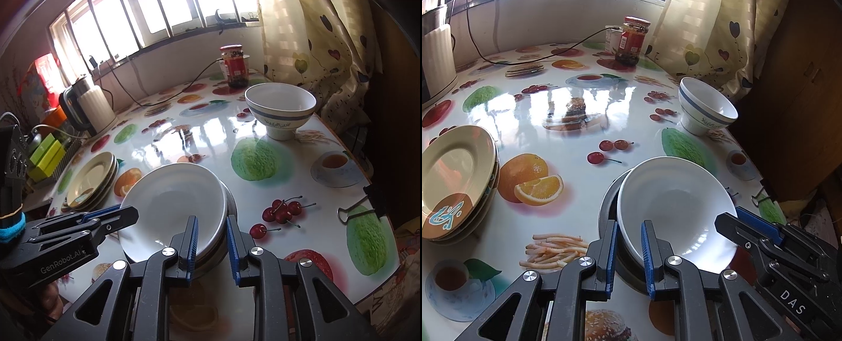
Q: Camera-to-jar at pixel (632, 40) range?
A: 370 millimeters
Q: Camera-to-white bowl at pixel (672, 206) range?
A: 161 millimeters
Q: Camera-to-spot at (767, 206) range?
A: 256 millimeters
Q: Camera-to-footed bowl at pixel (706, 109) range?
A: 235 millimeters
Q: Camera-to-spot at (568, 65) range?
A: 364 millimeters
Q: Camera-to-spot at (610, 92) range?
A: 319 millimeters
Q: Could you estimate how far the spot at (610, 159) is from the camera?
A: 225 millimeters
